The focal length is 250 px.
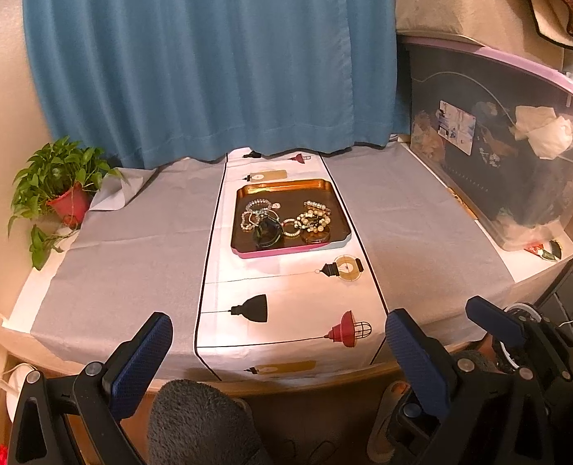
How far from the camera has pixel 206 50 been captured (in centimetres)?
59.0

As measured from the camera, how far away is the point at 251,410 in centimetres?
69.1

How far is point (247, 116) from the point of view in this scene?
76.3 centimetres

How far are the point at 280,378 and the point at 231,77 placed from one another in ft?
2.727

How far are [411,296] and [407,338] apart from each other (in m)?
0.341

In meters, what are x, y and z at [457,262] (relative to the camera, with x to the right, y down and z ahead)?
(0.361, 0.061, 0.444)

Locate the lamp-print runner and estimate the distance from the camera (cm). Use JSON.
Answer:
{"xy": [280, 297], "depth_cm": 42.9}

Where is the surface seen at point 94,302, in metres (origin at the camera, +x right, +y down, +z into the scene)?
(-0.429, 0.154, 0.430)

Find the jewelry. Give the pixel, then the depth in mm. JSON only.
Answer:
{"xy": [287, 223], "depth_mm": 574}

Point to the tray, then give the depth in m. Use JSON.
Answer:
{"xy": [292, 247], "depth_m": 0.497}

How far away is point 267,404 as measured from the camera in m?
0.709

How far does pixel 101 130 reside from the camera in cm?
65.9

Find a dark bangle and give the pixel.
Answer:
(266, 234)

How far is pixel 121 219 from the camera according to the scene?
65.2cm

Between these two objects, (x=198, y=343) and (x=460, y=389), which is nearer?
(x=460, y=389)

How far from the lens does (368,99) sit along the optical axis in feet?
2.361

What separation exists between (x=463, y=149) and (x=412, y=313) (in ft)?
1.527

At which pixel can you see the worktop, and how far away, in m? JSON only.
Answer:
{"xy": [136, 248], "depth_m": 0.552}

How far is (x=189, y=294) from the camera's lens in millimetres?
445

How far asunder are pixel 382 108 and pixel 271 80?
0.367 meters

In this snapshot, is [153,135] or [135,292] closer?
[135,292]

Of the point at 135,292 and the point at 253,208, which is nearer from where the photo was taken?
the point at 135,292
